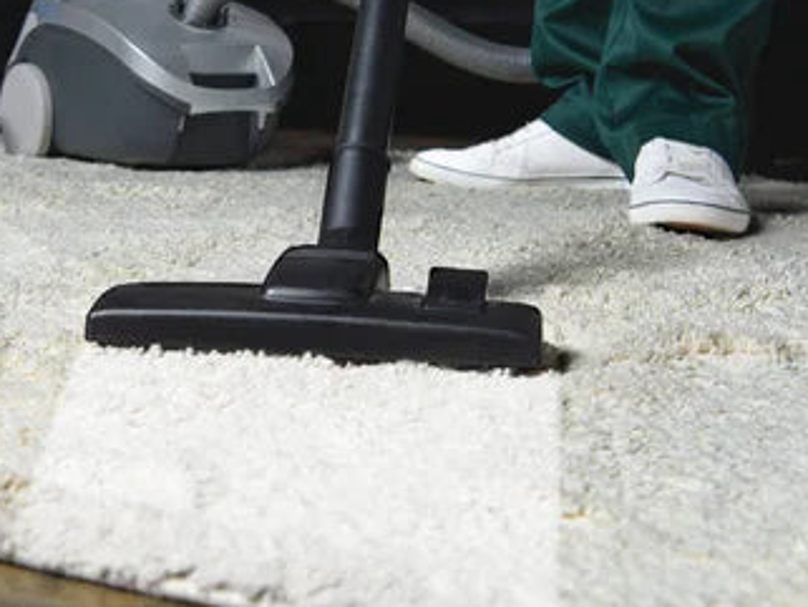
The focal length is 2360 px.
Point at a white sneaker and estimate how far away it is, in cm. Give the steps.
Pixel: (519, 162)
Edges: (411, 162), (615, 164)
Apparent span = √((615 − 411)² + (164 − 162)²) = 204 px
True span ≈ 25.2 cm
Depth = focal length × true span / apparent span = 2360 × 25.2 / 204 = 291.5 cm
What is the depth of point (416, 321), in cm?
195.8
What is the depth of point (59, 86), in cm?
312.4
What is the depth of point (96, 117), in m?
3.070
